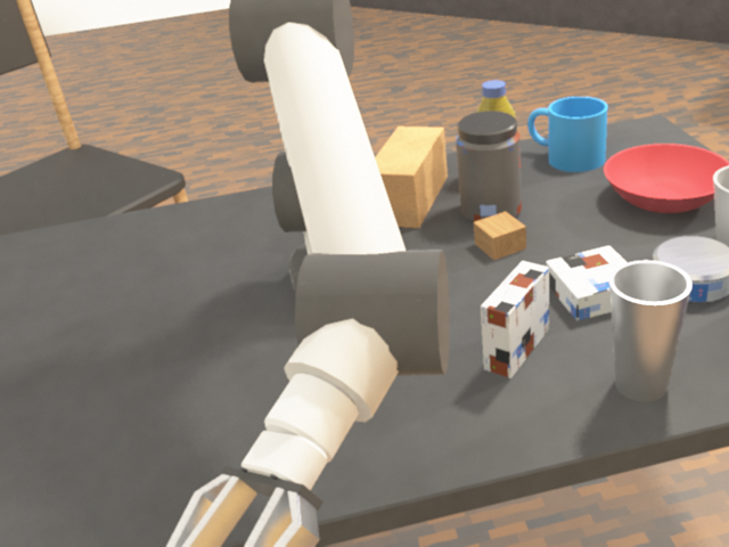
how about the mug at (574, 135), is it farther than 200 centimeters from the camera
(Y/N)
N.
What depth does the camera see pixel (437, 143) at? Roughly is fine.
Approx. 104 centimeters.
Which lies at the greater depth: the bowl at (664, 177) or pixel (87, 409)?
The bowl at (664, 177).
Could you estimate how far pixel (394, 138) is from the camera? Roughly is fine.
Approx. 105 centimeters.
